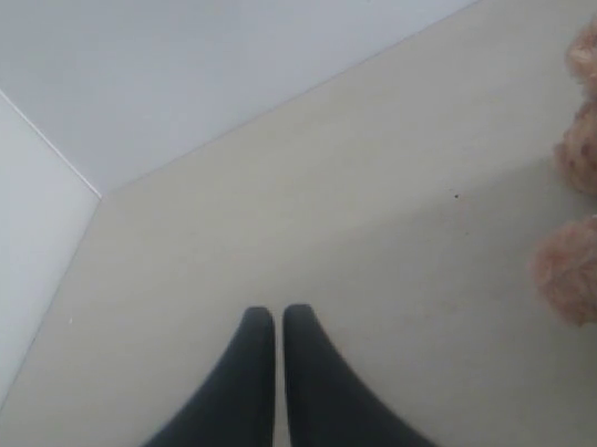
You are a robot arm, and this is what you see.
1. how far do I still have to push forward to be even with the teddy bear at (593,162)
18.2 centimetres
2. Figure out whether the teddy bear at (593,162) lies left or right of the hand.
right
